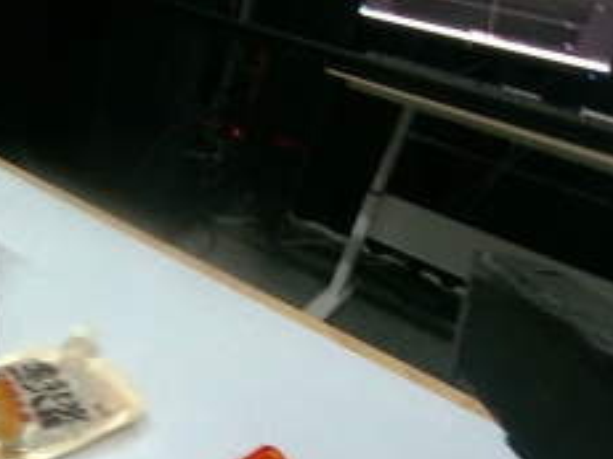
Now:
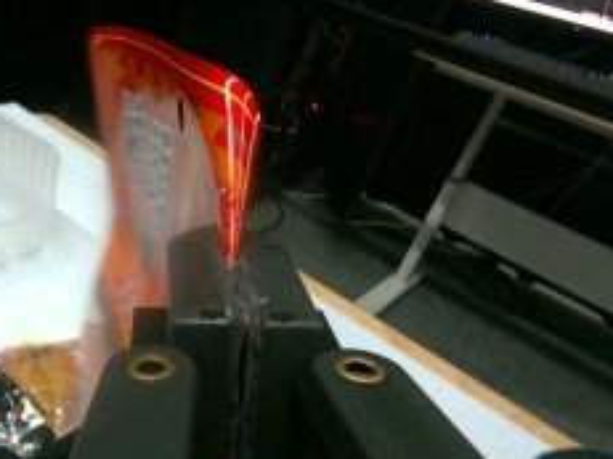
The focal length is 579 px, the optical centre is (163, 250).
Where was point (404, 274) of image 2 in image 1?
[337, 288]
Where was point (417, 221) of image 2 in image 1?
[343, 237]
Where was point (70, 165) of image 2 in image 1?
[0, 192]
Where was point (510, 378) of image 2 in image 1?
[446, 379]
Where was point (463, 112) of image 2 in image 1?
[375, 129]
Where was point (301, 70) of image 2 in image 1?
[220, 97]
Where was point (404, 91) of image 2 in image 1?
[320, 111]
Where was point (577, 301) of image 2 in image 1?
hidden
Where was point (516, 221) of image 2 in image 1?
[434, 228]
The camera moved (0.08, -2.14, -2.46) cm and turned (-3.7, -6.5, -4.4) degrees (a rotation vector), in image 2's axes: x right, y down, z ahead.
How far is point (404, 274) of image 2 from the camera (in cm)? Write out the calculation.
Same point in image 1: (337, 288)
Lens distortion: small
With the camera's turn undone = (337, 288) rotated by (3.7, 6.5, 4.4) degrees = (409, 268)
Shift in y = 268 - 274 = -6 px, too small to triangulate
Depth ≈ 178.1 cm
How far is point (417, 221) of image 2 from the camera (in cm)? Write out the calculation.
Same point in image 1: (343, 237)
Lens distortion: small
With the camera's turn undone = (343, 237) rotated by (3.7, 6.5, 4.4) degrees = (421, 215)
Shift in y = 215 - 221 = -6 px, too small to triangulate
Depth ≈ 208.8 cm
